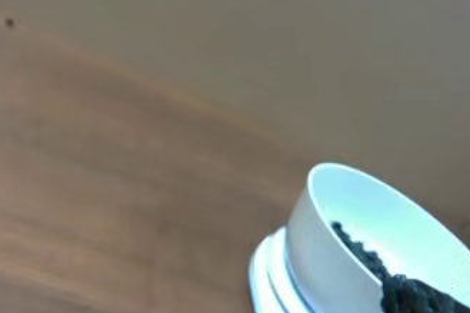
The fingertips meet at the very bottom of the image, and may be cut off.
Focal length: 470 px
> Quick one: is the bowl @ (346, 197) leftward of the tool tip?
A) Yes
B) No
B
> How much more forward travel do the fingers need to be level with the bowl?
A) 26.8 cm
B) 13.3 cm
A
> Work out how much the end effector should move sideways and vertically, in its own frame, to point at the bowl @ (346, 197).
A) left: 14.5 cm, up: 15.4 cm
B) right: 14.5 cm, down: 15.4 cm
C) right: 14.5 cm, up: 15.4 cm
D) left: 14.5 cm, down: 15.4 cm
B
